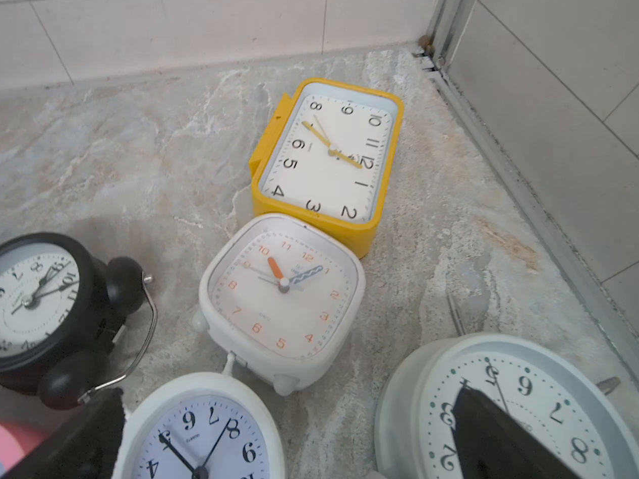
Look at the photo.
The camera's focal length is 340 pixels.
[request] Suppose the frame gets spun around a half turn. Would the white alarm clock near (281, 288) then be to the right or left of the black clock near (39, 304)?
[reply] left
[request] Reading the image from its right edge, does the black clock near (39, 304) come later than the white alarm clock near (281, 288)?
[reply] yes
